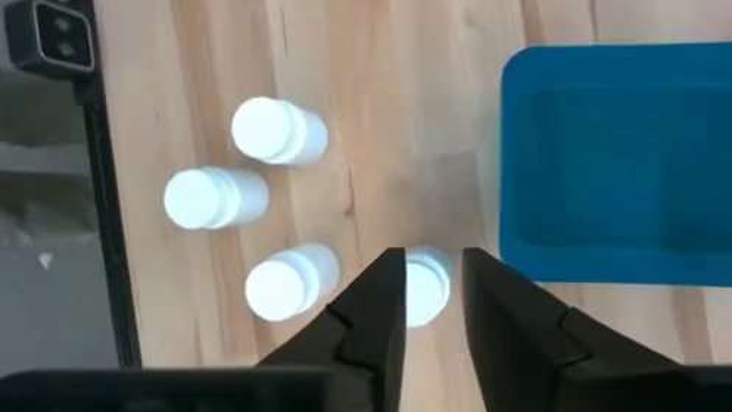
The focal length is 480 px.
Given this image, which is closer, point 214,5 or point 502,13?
point 502,13

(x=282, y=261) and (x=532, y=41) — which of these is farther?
(x=532, y=41)

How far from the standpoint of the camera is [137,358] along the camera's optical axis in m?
0.386

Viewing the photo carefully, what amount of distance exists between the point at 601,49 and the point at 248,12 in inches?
9.58

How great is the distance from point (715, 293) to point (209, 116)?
0.367 metres

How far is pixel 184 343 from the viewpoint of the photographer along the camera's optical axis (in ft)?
1.233

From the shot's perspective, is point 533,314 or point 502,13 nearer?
point 533,314

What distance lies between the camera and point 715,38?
0.926 feet

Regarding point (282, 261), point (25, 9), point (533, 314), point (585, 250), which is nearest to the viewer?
point (533, 314)

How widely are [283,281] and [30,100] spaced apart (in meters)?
0.277

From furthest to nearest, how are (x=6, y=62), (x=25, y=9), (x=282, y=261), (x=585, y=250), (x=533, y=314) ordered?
(x=6, y=62), (x=25, y=9), (x=585, y=250), (x=282, y=261), (x=533, y=314)

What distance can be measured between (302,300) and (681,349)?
24.3cm

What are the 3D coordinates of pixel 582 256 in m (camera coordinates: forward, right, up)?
(0.307, 0.143, -0.033)

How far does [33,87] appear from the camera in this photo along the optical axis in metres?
0.390

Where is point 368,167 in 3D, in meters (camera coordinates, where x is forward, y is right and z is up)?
(0.337, 0.003, 0.028)

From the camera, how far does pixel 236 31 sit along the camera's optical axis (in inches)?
13.92

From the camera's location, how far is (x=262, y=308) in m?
0.283

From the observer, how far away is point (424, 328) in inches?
13.17

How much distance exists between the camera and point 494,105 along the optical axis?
0.316 meters

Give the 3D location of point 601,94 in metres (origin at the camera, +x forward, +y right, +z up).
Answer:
(0.299, 0.153, 0.072)

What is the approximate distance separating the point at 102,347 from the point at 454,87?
1.107ft

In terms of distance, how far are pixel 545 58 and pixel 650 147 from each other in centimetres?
10.5

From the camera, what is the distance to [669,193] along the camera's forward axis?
293 mm
